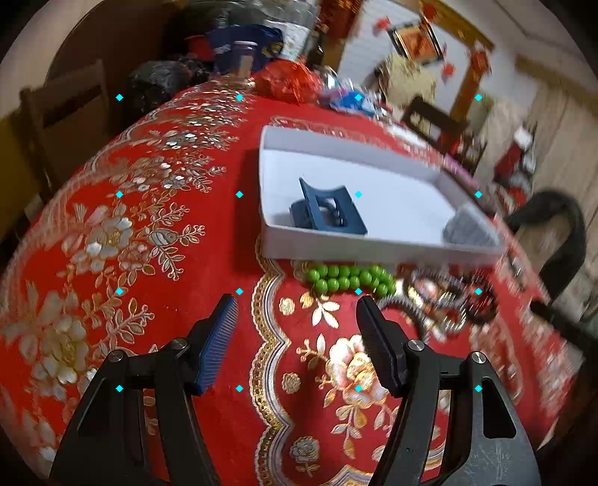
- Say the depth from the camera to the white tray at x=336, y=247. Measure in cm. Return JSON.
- {"answer_cm": 17.0}
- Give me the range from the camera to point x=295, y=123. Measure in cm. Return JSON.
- {"answer_cm": 42.9}
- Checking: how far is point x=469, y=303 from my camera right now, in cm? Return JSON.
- {"answer_cm": 18.1}
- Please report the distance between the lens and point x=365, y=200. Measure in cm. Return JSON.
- {"answer_cm": 26.5}
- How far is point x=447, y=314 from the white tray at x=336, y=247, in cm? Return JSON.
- {"answer_cm": 12.6}
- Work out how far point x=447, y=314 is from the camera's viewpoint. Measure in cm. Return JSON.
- {"answer_cm": 17.1}
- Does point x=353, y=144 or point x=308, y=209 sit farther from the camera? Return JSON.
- {"answer": "point x=353, y=144"}
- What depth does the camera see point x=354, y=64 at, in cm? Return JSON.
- {"answer_cm": 205.5}
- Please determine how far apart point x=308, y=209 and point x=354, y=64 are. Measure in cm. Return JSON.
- {"answer_cm": 290.6}
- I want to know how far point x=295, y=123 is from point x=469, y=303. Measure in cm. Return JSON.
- {"answer_cm": 43.4}
